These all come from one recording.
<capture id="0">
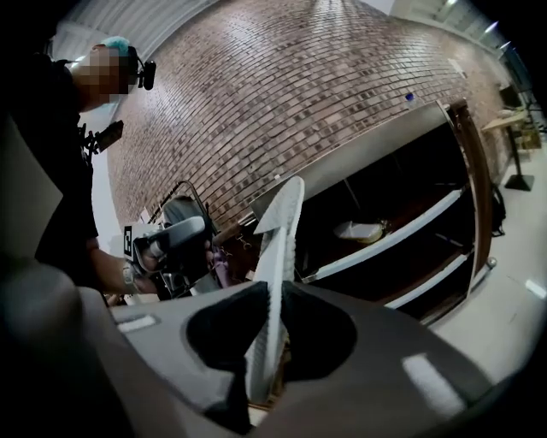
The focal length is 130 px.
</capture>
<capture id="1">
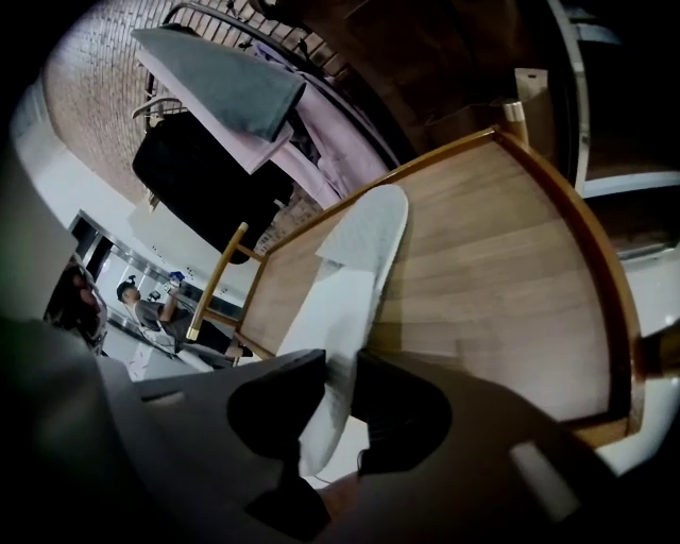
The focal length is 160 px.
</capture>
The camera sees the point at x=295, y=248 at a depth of 36.5 cm.
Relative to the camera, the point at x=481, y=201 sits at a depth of 10.7 cm.
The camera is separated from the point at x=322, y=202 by 46.7 cm.
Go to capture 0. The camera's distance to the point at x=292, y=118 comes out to 71.7 cm.
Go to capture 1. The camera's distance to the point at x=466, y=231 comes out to 11.0 cm.
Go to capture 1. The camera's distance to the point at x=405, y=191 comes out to 18.4 cm.
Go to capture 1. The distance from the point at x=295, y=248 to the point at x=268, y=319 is 17.1 cm.
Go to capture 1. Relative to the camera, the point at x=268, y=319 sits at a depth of 31.8 cm.
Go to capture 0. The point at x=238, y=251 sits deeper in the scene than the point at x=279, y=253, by 34.7 cm.
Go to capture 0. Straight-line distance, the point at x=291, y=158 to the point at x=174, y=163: 108.2 cm.
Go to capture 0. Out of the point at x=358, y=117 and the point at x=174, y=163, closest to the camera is the point at x=358, y=117.
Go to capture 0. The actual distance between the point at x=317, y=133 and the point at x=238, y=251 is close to 81.5 cm.
